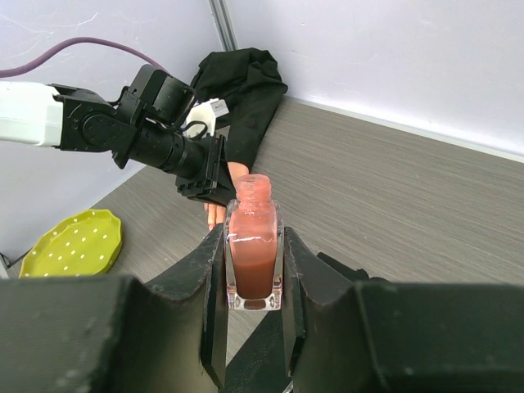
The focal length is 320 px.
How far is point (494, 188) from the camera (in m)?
0.499
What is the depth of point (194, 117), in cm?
49.8
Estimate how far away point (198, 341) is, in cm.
6.5
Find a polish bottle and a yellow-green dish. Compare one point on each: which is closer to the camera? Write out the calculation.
Polish bottle: at (254, 233), depth ≈ 10.6 cm
Yellow-green dish: at (83, 246), depth ≈ 60.5 cm
Depths: 10.6 < 60.5
Answer: polish bottle
